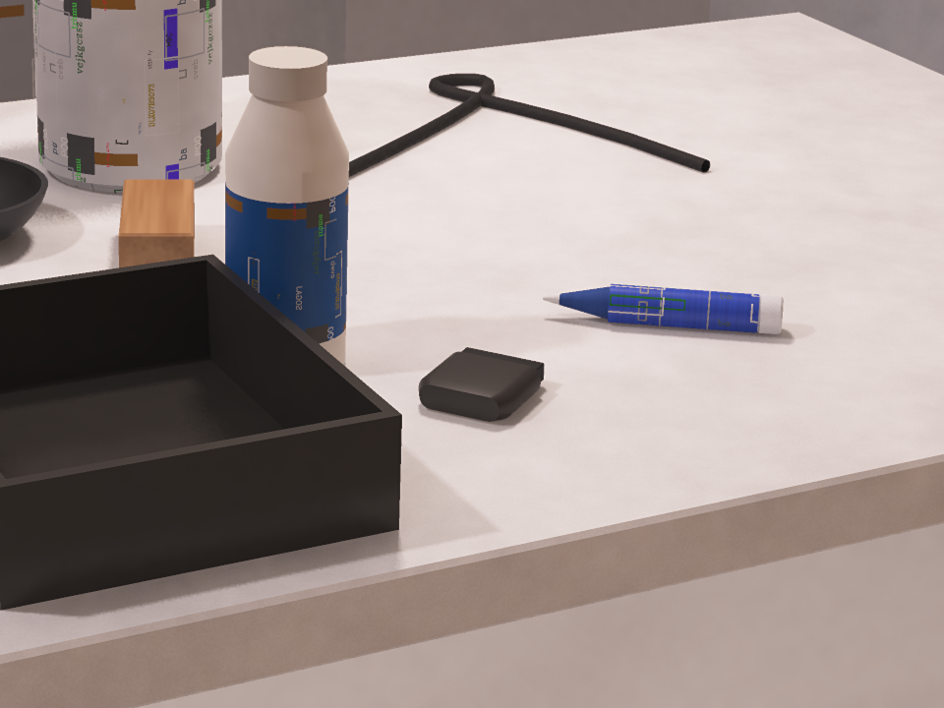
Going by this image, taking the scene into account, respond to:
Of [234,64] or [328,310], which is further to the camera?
[234,64]

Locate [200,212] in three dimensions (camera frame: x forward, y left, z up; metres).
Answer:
(1.186, 0.126, 0.065)

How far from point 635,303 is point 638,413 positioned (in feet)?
0.286

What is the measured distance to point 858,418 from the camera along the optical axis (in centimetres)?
99.6

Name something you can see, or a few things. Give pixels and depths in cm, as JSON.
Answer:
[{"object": "marker", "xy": [678, 308], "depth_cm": 106.7}, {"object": "block", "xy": [156, 221], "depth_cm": 109.8}]

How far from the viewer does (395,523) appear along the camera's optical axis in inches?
35.12

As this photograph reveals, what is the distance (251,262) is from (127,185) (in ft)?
0.547

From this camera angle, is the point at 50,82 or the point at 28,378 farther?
the point at 50,82

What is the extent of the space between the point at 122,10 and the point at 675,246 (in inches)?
10.75

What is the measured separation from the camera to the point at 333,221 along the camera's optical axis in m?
0.993

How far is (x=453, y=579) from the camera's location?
2.874 ft

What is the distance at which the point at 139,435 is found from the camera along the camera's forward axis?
951 mm

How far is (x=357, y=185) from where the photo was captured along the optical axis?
1.229m

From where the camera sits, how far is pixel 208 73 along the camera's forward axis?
3.948 feet

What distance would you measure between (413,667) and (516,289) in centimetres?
120.6

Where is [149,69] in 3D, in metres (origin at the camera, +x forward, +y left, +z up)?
(1.179, 0.148, 0.131)

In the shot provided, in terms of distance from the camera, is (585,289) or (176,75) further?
(176,75)

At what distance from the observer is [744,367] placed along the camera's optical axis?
3.410 ft
